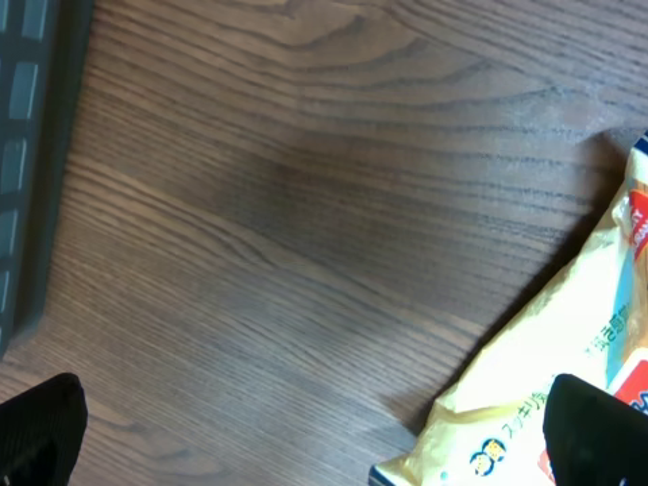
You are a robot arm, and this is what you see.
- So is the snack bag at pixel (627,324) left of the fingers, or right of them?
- From what I can see, right.
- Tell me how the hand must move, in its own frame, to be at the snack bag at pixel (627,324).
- Shift 0.136 metres to the right, 0.039 metres down and 0.080 metres forward.
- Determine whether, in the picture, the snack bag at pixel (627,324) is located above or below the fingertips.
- In the picture, the snack bag at pixel (627,324) is above the fingertips.
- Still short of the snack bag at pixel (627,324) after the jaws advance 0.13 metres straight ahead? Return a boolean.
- false
